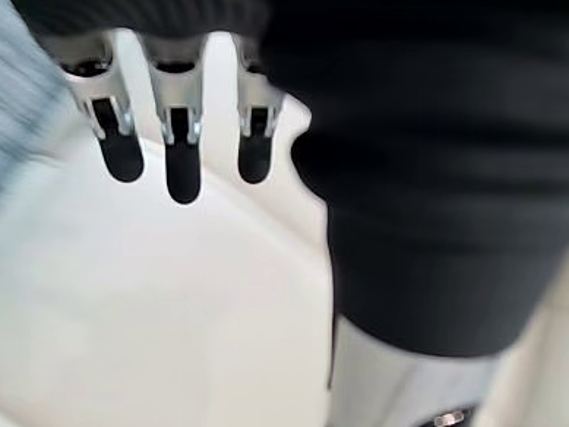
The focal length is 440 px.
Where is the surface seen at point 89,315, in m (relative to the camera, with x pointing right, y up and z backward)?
(-0.114, -0.059, -0.244)

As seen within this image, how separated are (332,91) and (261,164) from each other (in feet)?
0.39

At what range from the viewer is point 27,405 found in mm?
217

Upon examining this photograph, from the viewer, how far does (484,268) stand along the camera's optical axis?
5.9 cm

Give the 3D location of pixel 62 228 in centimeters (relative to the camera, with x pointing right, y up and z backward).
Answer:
(-13.4, -0.9, -25.4)

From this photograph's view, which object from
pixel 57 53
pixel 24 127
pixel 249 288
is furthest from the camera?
pixel 24 127

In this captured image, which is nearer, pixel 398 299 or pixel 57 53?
pixel 398 299

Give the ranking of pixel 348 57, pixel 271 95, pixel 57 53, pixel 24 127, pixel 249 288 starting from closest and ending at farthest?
pixel 348 57 → pixel 57 53 → pixel 271 95 → pixel 249 288 → pixel 24 127

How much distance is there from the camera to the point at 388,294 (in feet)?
0.21

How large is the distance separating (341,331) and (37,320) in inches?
8.78

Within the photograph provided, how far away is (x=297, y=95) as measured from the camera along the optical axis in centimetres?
6.4

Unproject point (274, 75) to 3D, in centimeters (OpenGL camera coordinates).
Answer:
(-0.2, 1.9, -6.5)

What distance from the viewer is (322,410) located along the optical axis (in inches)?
14.47

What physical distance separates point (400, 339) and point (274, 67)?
0.04 metres

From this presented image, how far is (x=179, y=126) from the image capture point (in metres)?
0.15

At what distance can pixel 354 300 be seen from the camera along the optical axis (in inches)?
2.71

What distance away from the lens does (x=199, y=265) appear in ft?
0.94

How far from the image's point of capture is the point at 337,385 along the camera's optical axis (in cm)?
7.8

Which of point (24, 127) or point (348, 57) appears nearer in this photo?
point (348, 57)

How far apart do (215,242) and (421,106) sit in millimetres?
252

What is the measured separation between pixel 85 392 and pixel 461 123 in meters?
0.25

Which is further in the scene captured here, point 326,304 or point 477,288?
point 326,304

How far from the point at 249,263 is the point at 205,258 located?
0.04 metres
